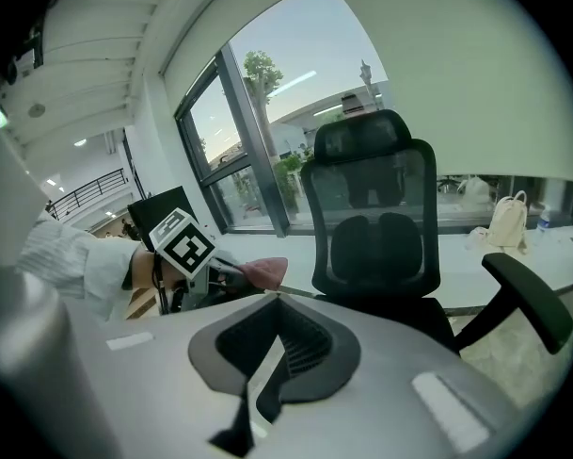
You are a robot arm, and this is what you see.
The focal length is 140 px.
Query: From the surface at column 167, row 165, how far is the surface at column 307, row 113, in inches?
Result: around 58 in
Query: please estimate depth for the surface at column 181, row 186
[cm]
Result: around 85 cm
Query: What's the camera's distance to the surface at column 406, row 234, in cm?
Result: around 40 cm
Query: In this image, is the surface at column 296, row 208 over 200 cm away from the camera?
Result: no
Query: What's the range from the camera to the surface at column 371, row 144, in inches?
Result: around 17 in
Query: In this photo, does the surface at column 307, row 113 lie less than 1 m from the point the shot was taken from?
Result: yes
